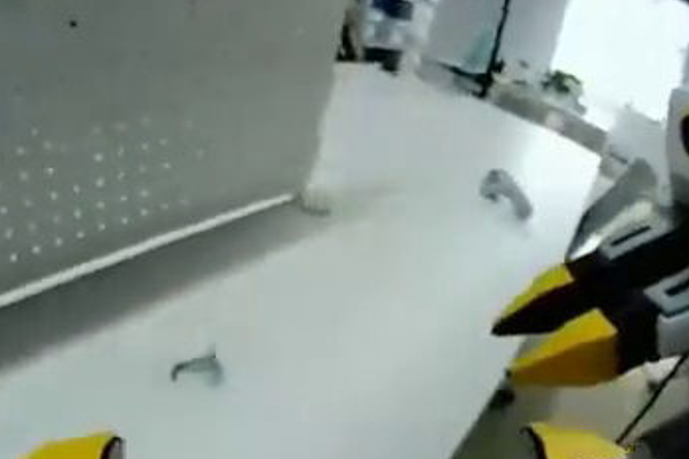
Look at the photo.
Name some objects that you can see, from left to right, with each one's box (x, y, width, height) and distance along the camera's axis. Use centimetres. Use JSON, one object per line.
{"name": "gray metal hook", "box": [170, 348, 54, 38], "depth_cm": 34.4}
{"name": "gray metal hook", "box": [479, 168, 54, 54], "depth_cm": 76.2}
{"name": "green plant", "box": [541, 69, 41, 26], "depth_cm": 319.1}

